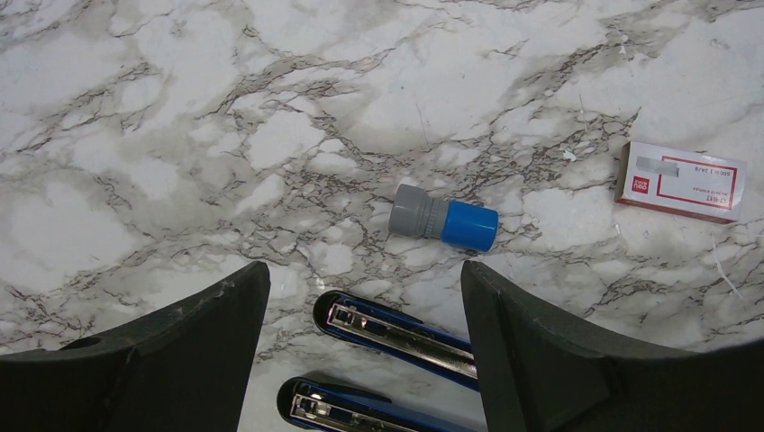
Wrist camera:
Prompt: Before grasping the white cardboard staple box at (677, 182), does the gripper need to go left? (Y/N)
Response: N

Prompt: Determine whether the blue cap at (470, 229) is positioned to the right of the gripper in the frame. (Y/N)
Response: Y

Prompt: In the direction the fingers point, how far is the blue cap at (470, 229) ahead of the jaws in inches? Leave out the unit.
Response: 2.6

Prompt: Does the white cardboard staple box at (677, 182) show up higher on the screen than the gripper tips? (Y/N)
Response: Y

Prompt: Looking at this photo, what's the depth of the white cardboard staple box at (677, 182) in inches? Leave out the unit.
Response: 9.5

